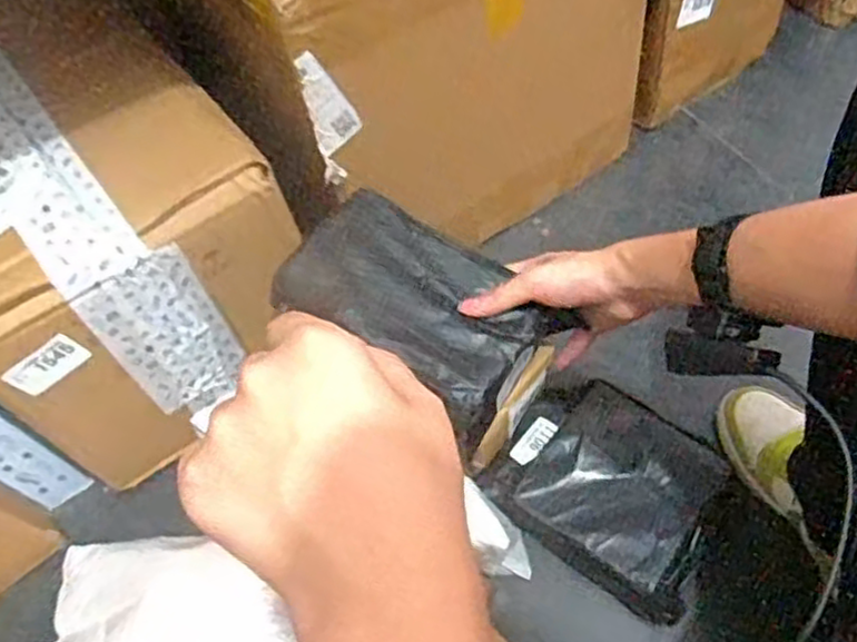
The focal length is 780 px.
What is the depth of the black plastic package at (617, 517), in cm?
81.0
